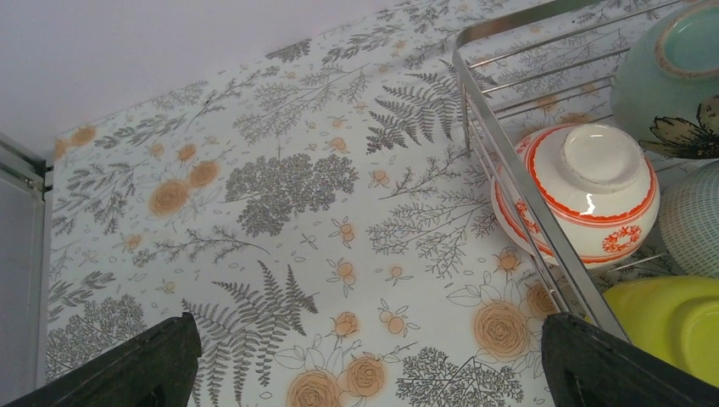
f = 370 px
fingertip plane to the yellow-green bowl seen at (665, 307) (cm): 8.5
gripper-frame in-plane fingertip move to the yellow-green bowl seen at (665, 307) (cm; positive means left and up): [-16.2, -6.4]
